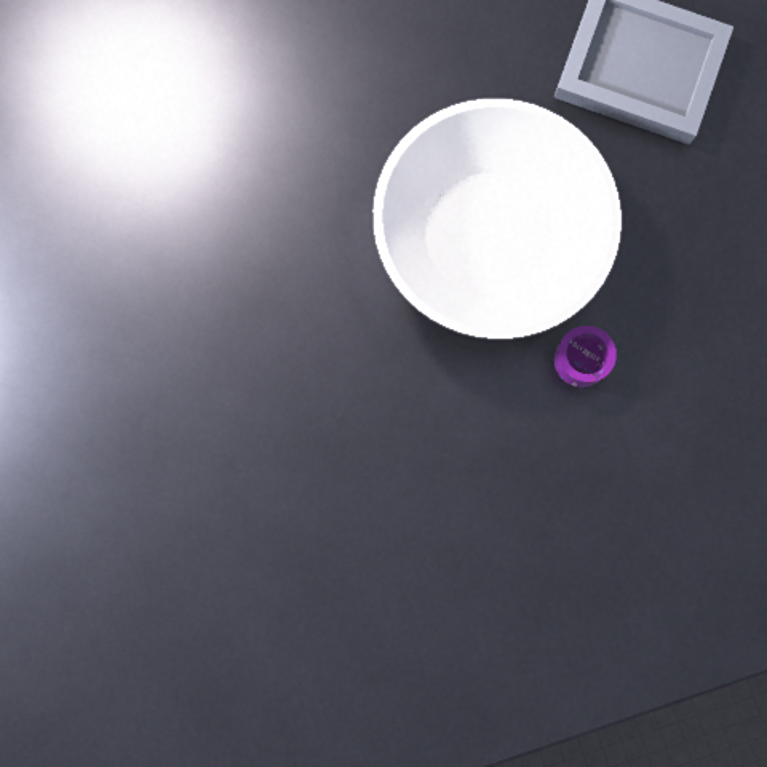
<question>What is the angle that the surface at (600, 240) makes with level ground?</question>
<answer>62 deg</answer>
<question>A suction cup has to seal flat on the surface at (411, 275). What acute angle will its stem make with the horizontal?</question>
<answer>34 deg</answer>
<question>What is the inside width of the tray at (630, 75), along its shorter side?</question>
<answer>52 mm</answer>
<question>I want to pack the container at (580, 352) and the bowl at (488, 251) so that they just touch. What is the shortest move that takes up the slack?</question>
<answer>14 mm</answer>
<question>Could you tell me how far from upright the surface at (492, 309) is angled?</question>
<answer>41 deg</answer>
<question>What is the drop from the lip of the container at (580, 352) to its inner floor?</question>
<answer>15 mm</answer>
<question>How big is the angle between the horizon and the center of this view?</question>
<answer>80 deg</answer>
